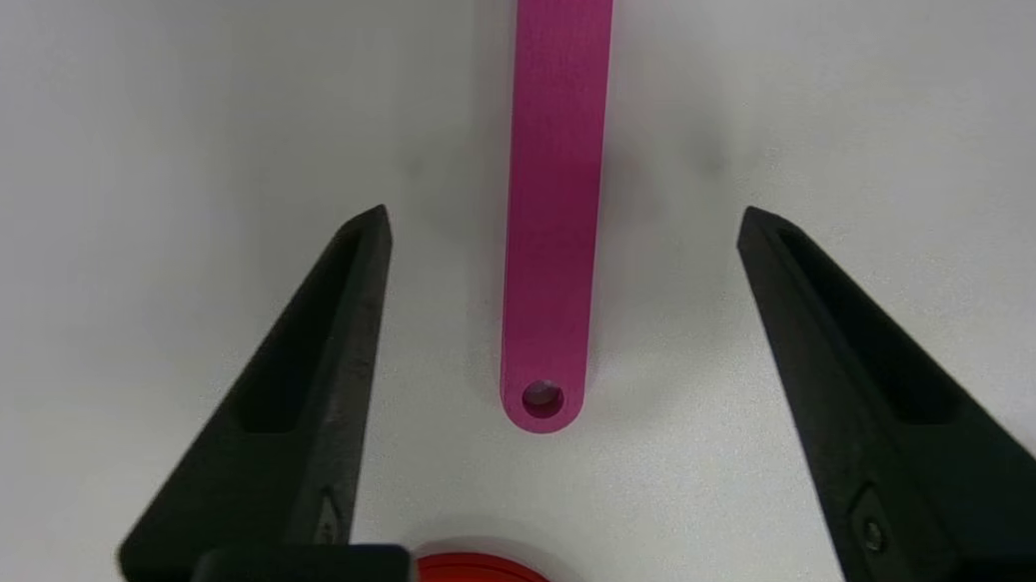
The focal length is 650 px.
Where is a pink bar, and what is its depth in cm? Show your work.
Position in the image: (549, 228)
Edge pixels: (510, 163), (599, 167)
Size in pixels = √((599 - 510)² + (167 - 163)²) = 89 px
Real size ≈ 1.7 cm
Distance = focal length · real size / size in pixels = 650 · 1.7 / 89 = 12.4 cm
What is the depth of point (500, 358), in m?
0.145
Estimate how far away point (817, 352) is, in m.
0.091
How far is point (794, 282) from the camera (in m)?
0.099
